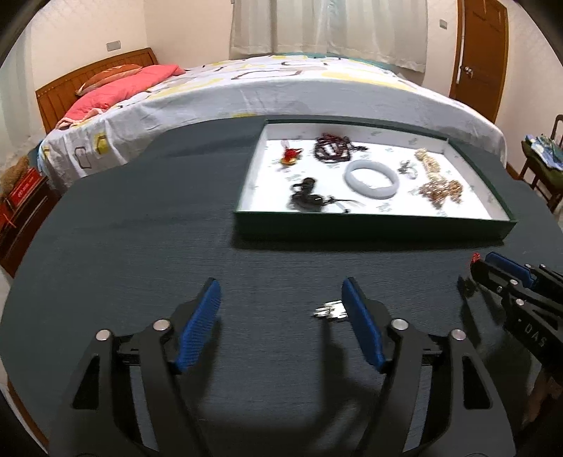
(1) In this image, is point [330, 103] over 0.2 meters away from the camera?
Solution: yes
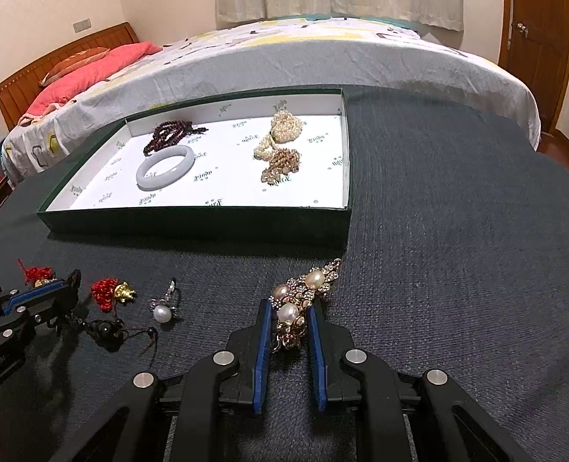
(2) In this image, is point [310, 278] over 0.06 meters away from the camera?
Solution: yes
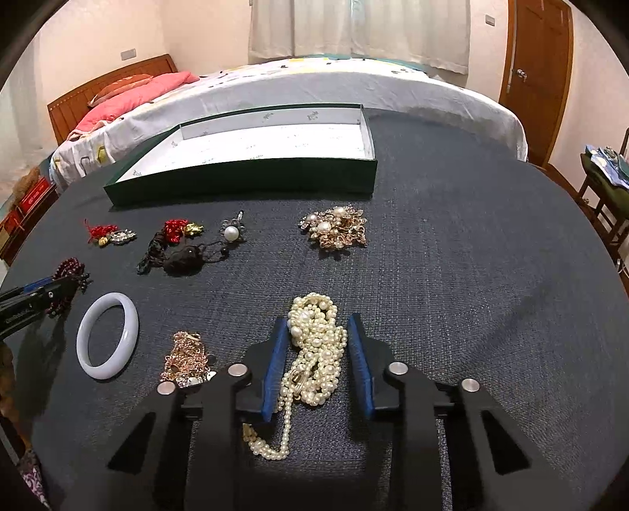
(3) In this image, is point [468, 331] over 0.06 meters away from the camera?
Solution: yes
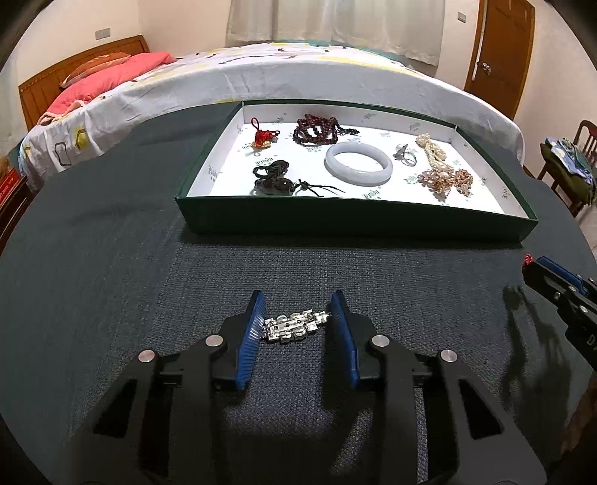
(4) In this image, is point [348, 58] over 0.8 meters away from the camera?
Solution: no
